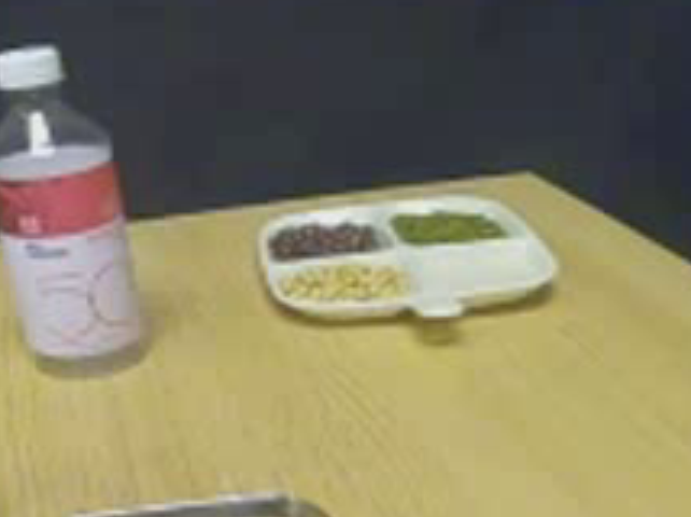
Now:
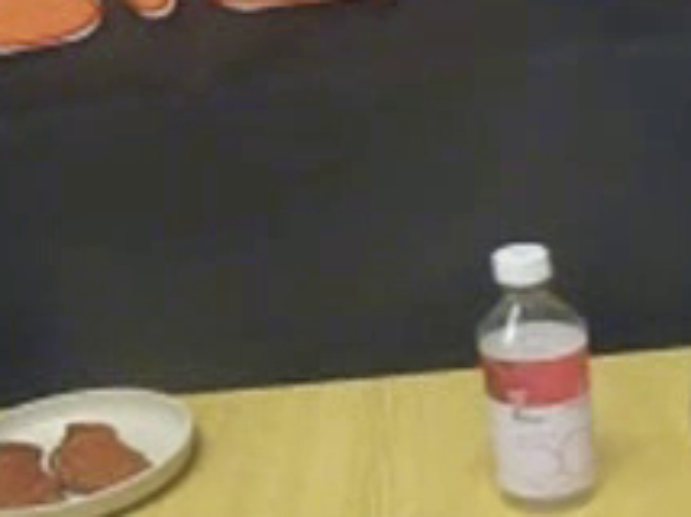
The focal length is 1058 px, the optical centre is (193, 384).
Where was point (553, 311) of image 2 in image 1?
[73, 130]
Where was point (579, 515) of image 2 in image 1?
[129, 376]
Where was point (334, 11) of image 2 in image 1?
out of view
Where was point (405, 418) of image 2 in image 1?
out of view
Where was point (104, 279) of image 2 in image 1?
out of view
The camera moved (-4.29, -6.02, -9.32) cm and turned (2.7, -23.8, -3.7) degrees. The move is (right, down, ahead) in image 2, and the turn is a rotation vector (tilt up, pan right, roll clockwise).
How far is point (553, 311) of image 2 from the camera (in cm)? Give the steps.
Same point in image 1: (73, 130)
Lens distortion: too large to triangulate
Depth by eye ≈ 52.9 cm
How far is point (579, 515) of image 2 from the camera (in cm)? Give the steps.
Same point in image 1: (129, 376)
Lens distortion: too large to triangulate
Depth by eye ≈ 56.4 cm
